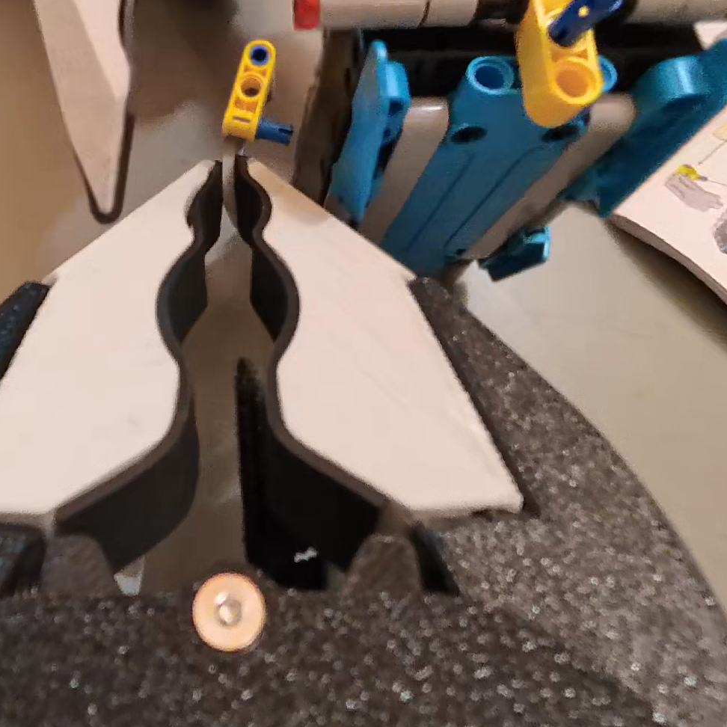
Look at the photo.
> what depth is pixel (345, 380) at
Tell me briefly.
Pixel (345, 380) lies at roughly 0.082 metres from the camera.
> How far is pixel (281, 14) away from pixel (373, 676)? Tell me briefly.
The distance separating pixel (281, 14) and pixel (373, 676) is roughly 0.221 metres.
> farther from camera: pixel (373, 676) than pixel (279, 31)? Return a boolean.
False
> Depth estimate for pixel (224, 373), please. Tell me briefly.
The depth at pixel (224, 373) is 0.179 metres.
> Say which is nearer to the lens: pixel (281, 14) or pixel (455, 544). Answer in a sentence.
Looking at pixel (281, 14) and pixel (455, 544), the camera sits closer to pixel (455, 544).
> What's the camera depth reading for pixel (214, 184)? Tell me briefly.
Pixel (214, 184) is at a depth of 0.114 metres.
